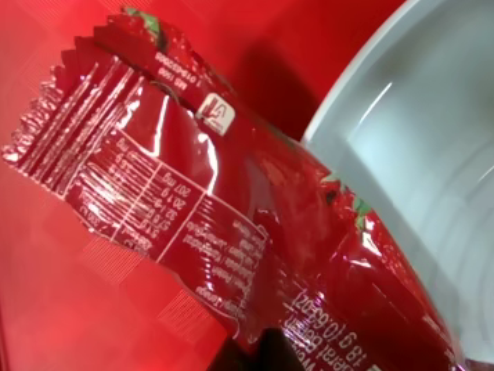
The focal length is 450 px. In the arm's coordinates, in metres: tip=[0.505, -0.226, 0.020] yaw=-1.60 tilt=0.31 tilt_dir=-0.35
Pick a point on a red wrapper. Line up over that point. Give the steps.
Red wrapper: pixel (181, 177)
Spot straight below the gripper: (250, 315)
Gap right in the image: about -0.014 m
Gap up in the image: about 0.038 m
Image right, in the arm's axes = (cos(yaw), sin(yaw)) = (cos(-1.60), sin(-1.60)) = (-0.029, -1.000)
Image up, in the arm's axes = (-sin(yaw), cos(yaw)) = (1.000, -0.029)
Move = gap right * image right + gap up * image up = -0.014 * (-0.029, -1.000) + 0.038 * (1.000, -0.029) = (0.038, 0.013) m
Goal = tip + move = (0.505, -0.226) + (0.038, 0.013) = (0.543, -0.213) m
Length of the move = sqrt(0.038^2 + 0.013^2) = 0.040 m
Already lined up (within 0.02 m)? 0.040 >= 0.02, so no
